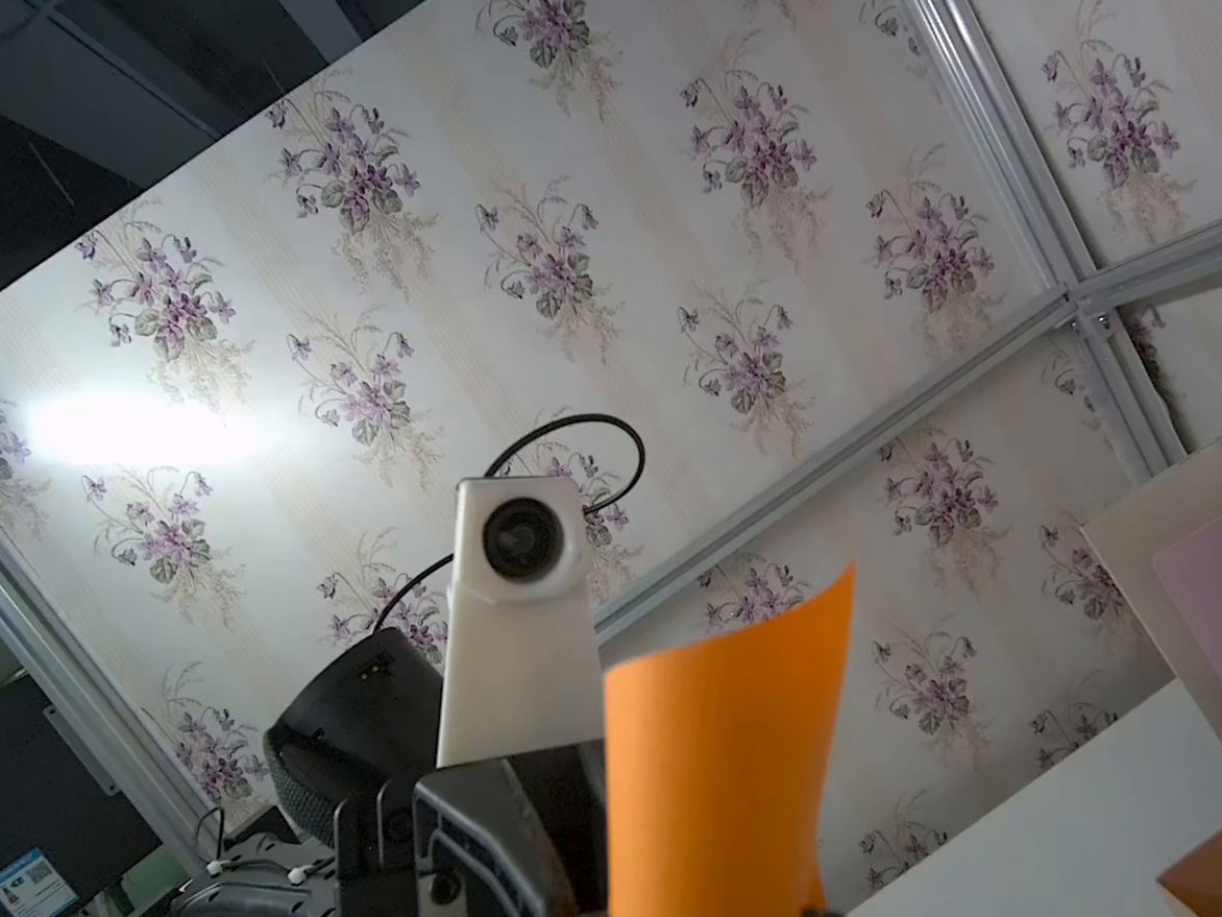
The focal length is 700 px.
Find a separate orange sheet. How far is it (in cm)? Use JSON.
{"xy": [723, 713], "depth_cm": 7.8}
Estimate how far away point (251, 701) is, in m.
0.720
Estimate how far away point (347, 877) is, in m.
0.217
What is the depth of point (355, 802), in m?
0.231
